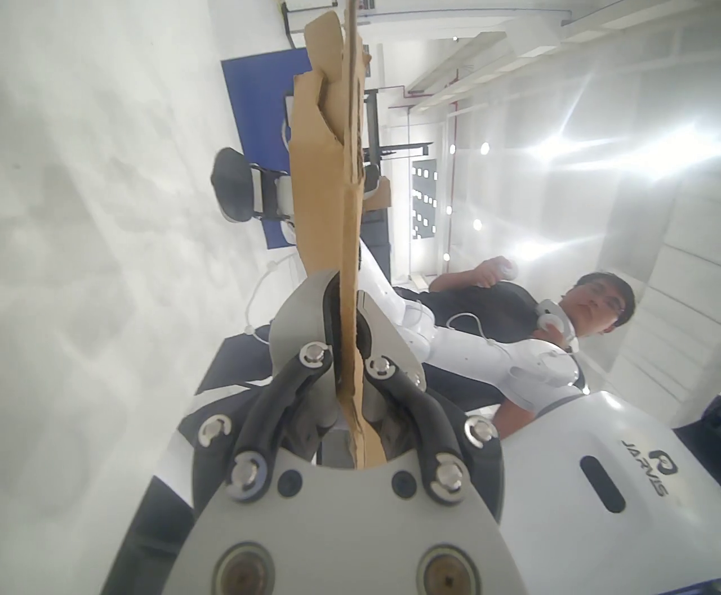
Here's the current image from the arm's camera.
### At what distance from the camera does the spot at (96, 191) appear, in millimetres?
192 millimetres.

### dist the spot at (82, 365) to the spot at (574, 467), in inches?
21.2 inches.

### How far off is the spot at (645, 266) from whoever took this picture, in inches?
136.1 inches.

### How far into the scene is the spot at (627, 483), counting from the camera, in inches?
11.5 inches.

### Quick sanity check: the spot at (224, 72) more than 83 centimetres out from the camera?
No.

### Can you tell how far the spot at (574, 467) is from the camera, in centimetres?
33.9 centimetres.

